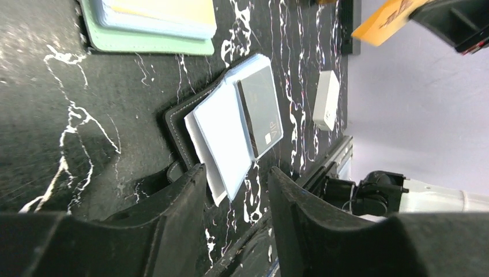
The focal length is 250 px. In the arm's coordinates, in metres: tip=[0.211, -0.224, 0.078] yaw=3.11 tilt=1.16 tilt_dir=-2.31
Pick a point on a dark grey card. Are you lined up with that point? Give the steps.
Dark grey card: at (260, 109)
Where the gripper would land if lowered vertically: (160, 159)
Error right in the image ≈ 0.109 m
Error up in the image ≈ 0.038 m
Image right, in the arm's axes = (cos(yaw), sin(yaw)) = (cos(3.11), sin(3.11)) = (-1.000, 0.032)
Image up, in the arm's axes = (-sin(yaw), cos(yaw)) = (-0.032, -1.000)
Move = error right × image right + error up × image up = 0.109 × (-1.000, 0.032) + 0.038 × (-0.032, -1.000) = (-0.110, -0.035) m
Target = tip + move = (0.211, -0.224) + (-0.110, -0.035) = (0.101, -0.259) m
Length of the move = √((-0.110)² + (-0.035)²) = 0.115 m
Lined up (within 0.02 m)? 0.115 ≥ 0.02, so no
